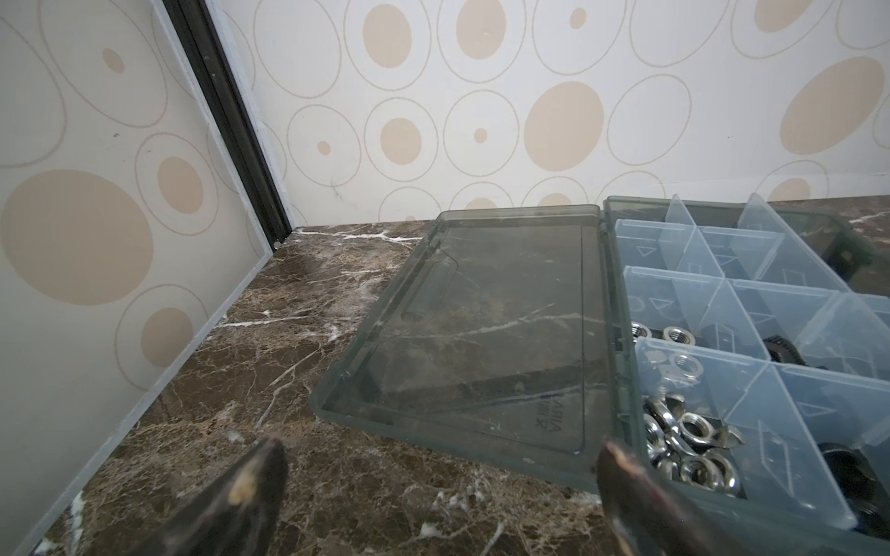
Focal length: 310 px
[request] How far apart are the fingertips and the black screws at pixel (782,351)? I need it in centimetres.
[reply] roughly 25.2 centimetres
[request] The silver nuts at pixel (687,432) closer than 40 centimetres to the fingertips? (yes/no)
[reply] yes
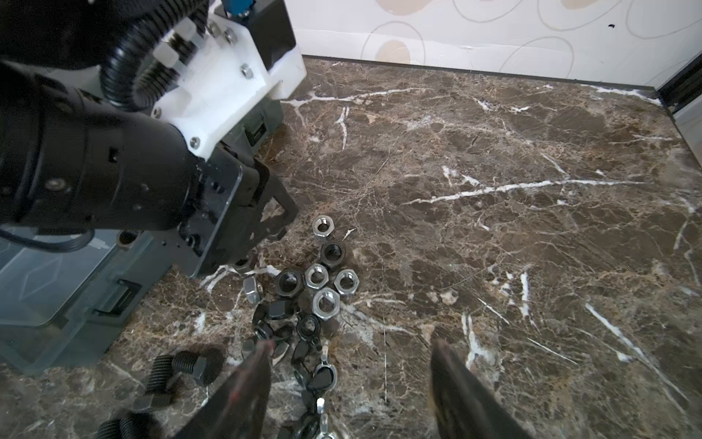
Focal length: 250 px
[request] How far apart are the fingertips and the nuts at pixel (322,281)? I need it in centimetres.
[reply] roughly 13.0 centimetres
